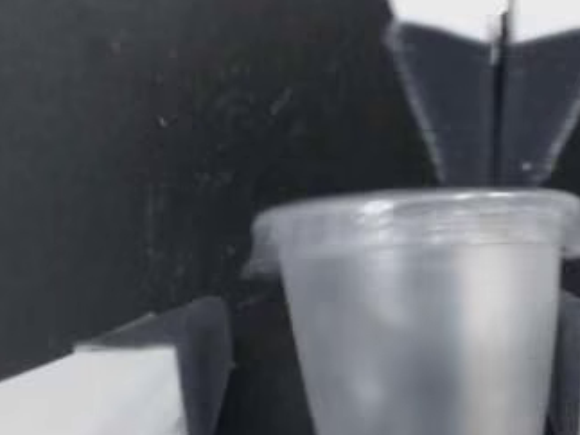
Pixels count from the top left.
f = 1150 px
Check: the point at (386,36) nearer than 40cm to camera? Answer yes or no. yes
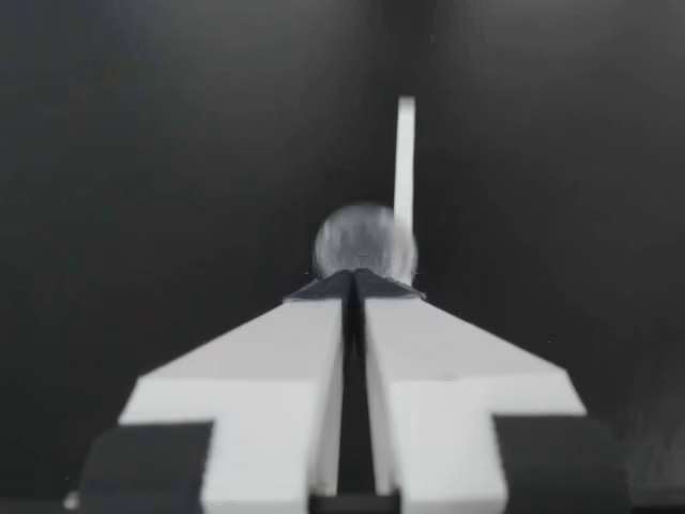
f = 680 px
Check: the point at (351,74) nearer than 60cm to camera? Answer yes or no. yes
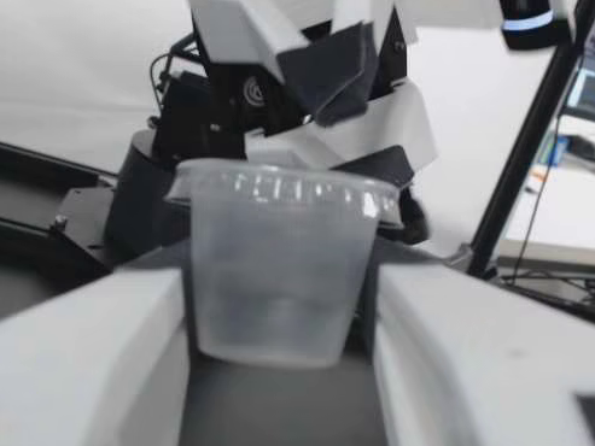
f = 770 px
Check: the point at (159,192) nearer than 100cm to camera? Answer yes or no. yes
